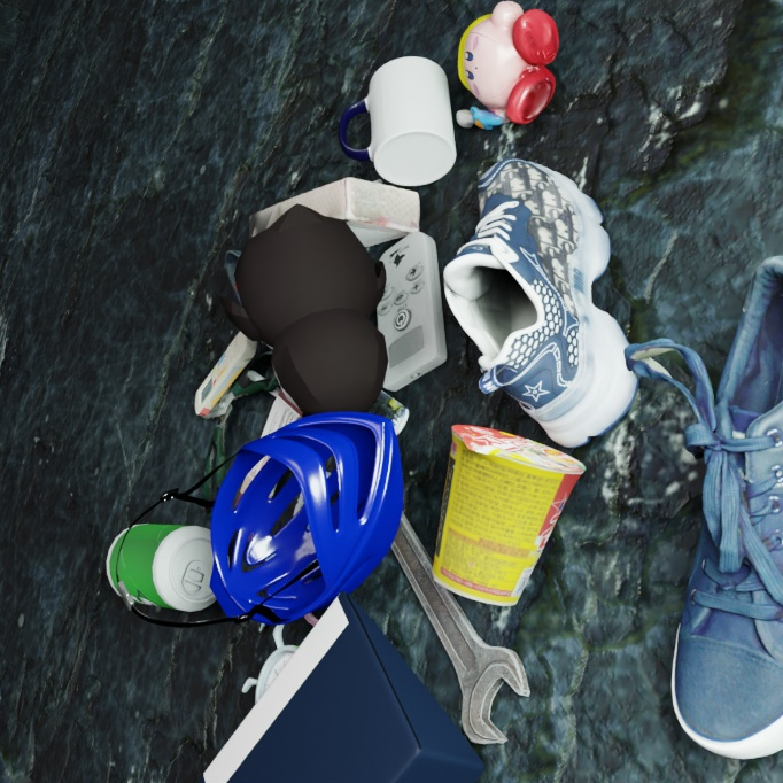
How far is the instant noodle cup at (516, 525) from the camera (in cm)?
77.6
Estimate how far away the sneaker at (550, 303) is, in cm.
80.7
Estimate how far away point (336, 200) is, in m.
1.042
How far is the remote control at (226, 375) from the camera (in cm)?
119.2
